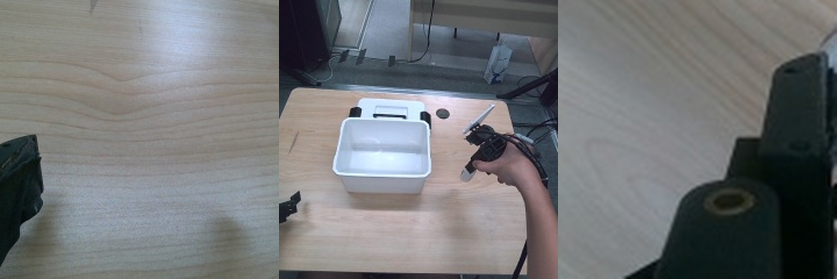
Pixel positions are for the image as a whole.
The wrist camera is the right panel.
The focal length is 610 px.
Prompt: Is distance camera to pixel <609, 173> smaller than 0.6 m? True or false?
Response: True.

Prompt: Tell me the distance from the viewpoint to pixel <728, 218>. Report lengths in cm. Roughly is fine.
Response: It's about 7 cm away.

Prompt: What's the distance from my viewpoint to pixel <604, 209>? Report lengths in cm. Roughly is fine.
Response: 26 cm from the camera.

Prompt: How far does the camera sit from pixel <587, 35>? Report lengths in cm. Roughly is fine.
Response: It's 25 cm away.

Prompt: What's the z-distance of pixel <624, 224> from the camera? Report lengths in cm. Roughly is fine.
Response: Roughly 26 cm.

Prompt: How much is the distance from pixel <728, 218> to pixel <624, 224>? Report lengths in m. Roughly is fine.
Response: Approximately 0.19 m.

